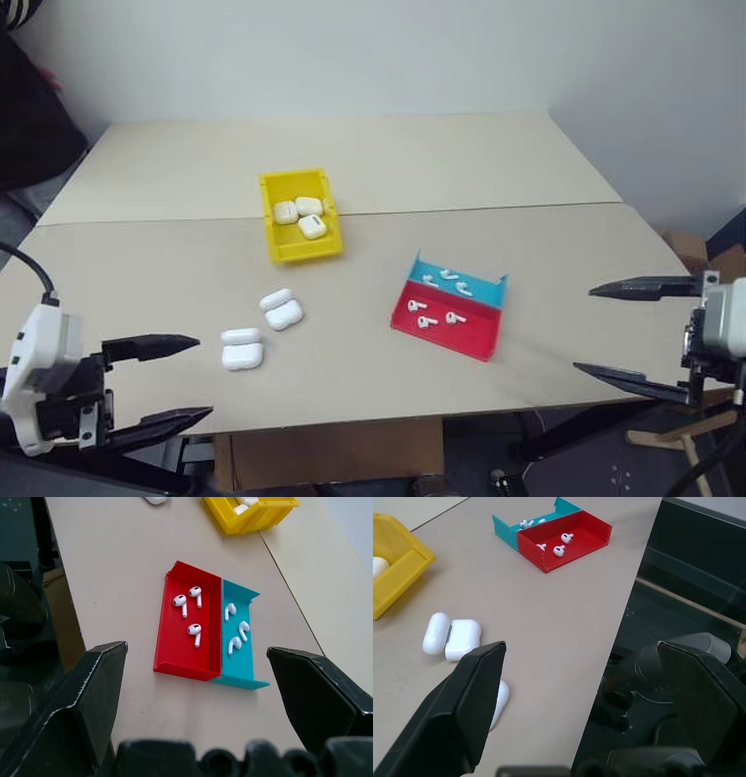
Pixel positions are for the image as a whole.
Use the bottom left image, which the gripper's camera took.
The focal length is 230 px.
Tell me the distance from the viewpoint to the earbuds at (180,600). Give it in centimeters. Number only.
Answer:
30.0
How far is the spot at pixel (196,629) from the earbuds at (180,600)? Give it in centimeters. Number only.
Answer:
4.3
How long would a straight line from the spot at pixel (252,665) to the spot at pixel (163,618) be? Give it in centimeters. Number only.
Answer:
13.9
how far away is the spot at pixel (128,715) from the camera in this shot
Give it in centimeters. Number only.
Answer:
22.9
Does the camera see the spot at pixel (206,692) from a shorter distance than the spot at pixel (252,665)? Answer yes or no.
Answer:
Yes
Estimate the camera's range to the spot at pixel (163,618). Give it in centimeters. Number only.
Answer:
29.1
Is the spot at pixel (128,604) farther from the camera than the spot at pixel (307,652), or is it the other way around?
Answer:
spot at pixel (128,604)
